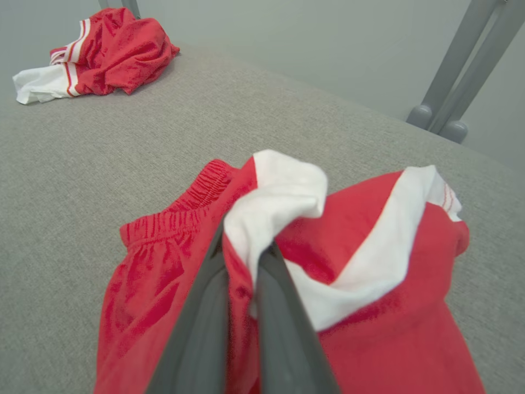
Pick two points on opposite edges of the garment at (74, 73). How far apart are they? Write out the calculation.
True span ≈ 21.6 cm
Endpoints: (23, 103), (160, 26)
Span in pixels = sqrt((160 - 23)^2 + (103 - 26)^2) = 157 px
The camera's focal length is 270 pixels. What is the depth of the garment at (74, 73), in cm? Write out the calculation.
Depth = focal length * true span / span in pixels = 270 * 21.6 / 157 = 37.1 cm
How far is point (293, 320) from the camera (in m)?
0.06
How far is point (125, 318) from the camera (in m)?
0.15
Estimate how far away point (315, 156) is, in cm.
25.5
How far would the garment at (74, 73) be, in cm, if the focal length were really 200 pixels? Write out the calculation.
Depth = focal length * true span / span in pixels = 200 * 21.6 / 157 = 27.5 cm
